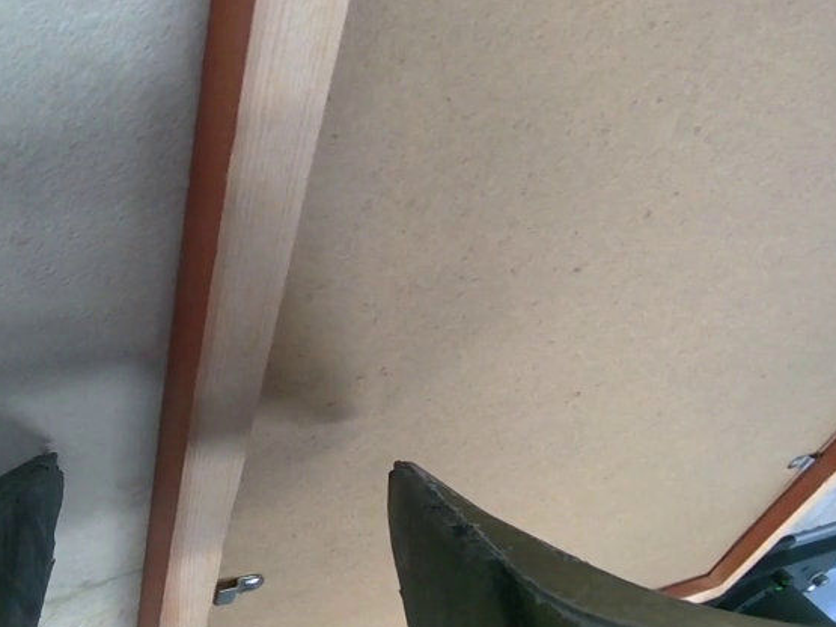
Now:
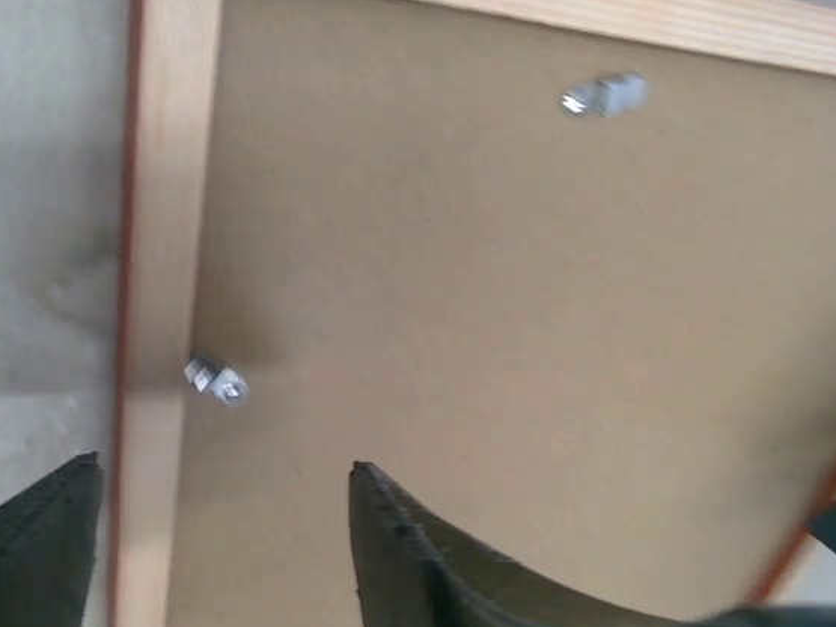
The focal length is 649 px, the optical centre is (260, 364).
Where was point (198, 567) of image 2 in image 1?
[374, 73]
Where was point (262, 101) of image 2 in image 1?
out of view
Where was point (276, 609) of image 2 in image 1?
[463, 205]
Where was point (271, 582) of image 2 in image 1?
[471, 144]
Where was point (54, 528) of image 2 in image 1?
on the gripper
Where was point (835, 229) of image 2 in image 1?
out of view
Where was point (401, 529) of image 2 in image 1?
on the gripper
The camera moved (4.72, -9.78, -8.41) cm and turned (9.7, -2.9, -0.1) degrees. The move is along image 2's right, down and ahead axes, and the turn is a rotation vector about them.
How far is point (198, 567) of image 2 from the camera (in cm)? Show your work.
Same point in image 1: (374, 73)
Lens distortion: small
Without the rotation = (374, 73) rotated by (-9.7, 2.9, 0.1) degrees = (401, 195)
Shift in y = 195 − 567 = -372 px
Pixels from centre = 195 − 364 = -169 px
Depth = (focal length × move down − pixels from centre × move ahead) ÷ shift = (649 × (-9.78) − (-169) × (-8.41)) ÷ (-372) = (-6347.22 − 1421.29) ÷ (-372) = -7768.51 ÷ (-372) = 20.9 cm
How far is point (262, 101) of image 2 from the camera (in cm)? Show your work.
Same point in image 1: out of view, so can't triangulate
Depth ≈ 14.5 cm
